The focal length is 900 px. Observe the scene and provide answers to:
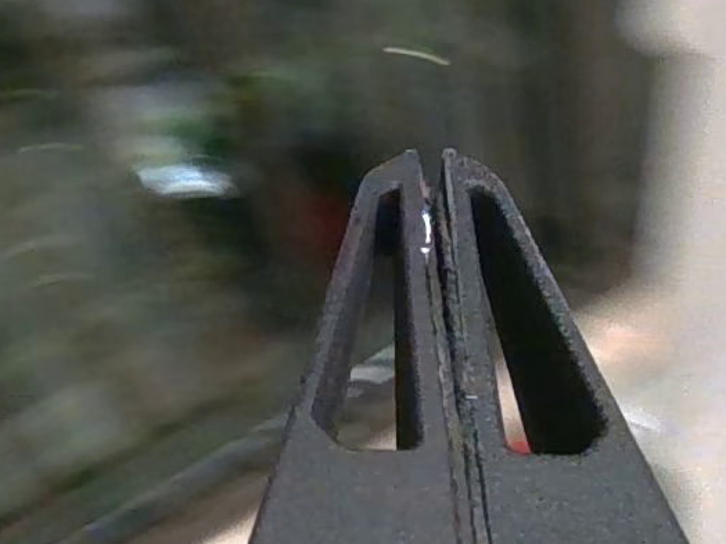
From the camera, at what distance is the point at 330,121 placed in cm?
95.3

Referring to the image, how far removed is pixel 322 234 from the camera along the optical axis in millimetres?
1024

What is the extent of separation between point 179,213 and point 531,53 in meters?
0.439

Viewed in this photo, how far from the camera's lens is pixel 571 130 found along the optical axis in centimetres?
110.7

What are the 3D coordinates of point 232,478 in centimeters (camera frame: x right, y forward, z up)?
(-16.1, 112.3, -25.2)

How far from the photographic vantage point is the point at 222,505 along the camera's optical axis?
112.1cm

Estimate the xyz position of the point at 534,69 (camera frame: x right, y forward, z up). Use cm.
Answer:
(19.8, 104.0, 23.6)

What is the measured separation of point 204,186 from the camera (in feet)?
3.036

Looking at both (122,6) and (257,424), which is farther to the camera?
(257,424)

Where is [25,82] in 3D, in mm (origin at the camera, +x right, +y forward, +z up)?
(-302, 793, 170)

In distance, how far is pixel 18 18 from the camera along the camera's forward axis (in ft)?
2.477

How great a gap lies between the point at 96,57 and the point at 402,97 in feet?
1.099

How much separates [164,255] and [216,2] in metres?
0.273

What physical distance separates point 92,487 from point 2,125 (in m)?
0.460

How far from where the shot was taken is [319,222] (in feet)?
3.315

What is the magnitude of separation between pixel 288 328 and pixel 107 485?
279 millimetres

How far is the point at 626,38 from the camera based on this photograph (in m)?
1.050

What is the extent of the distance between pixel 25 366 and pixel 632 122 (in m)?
0.765

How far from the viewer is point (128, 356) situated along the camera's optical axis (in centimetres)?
99.0
